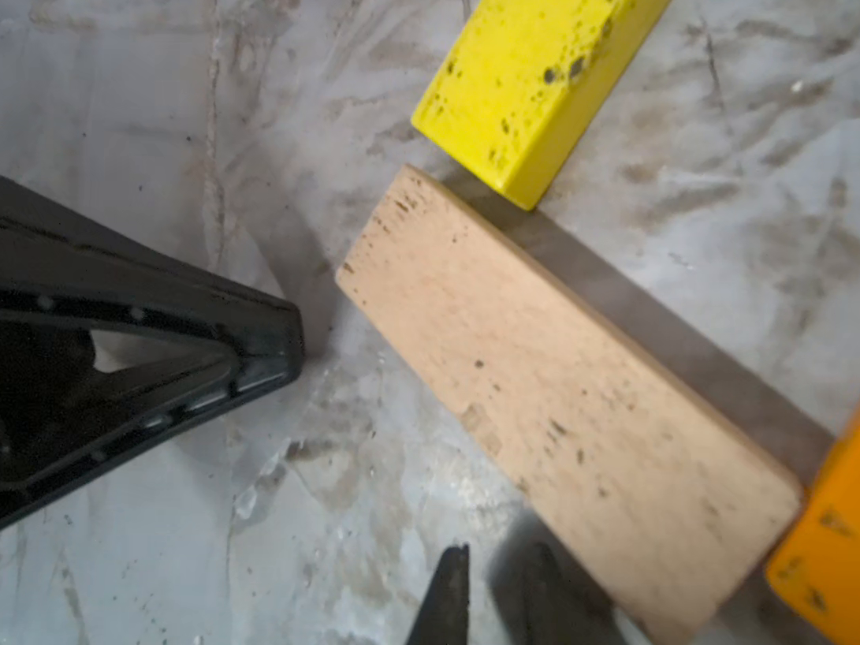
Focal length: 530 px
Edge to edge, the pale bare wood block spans 1.2 inches.
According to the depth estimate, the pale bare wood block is 3.1 inches from the camera.
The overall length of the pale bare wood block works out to 3.4 inches.
